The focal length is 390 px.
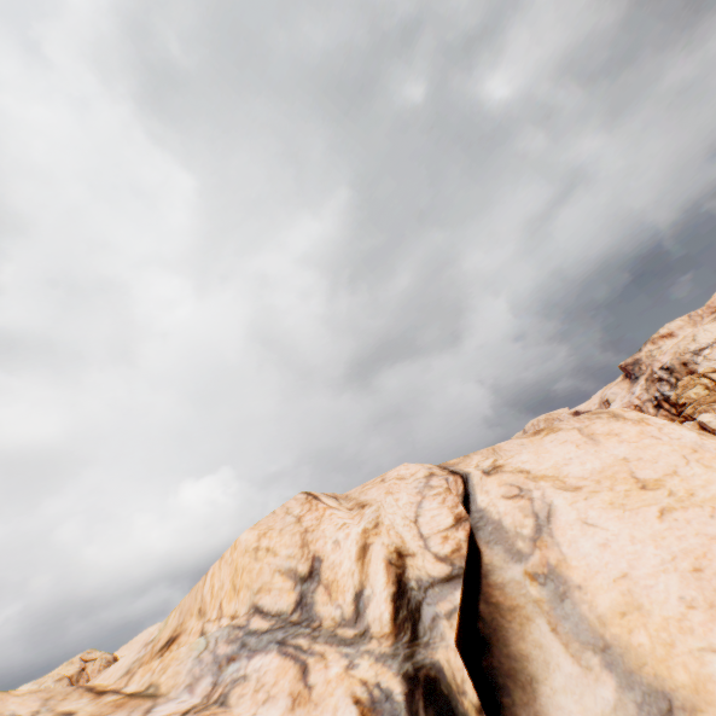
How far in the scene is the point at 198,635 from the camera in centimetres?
678

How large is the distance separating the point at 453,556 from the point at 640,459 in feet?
19.3

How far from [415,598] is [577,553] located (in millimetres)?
3732

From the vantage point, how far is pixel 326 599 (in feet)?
20.0

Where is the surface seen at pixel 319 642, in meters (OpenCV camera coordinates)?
(-0.55, 4.13, 5.49)

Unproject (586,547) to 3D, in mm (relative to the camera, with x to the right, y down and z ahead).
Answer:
(4487, 3757, 7404)

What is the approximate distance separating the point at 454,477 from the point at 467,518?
1597 millimetres

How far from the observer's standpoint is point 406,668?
4.94 metres

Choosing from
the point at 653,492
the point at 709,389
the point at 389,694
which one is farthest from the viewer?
the point at 709,389

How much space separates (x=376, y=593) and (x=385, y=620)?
39 centimetres

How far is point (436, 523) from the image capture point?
760cm

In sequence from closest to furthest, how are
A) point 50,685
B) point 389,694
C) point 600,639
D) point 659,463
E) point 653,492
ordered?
point 389,694 → point 600,639 → point 653,492 → point 659,463 → point 50,685

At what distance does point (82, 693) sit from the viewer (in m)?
5.20

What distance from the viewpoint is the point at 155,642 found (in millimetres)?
7706

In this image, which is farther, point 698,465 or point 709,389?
point 709,389

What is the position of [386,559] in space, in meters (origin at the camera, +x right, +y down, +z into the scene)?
(0.49, 3.39, 6.35)

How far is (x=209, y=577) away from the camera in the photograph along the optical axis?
7.69 m

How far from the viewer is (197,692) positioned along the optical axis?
5.12m

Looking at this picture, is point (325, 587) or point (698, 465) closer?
point (325, 587)

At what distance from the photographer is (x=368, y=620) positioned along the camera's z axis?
18.9ft

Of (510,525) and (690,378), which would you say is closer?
(510,525)

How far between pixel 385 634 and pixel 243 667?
2033 mm

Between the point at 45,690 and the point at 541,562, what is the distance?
8.06 metres
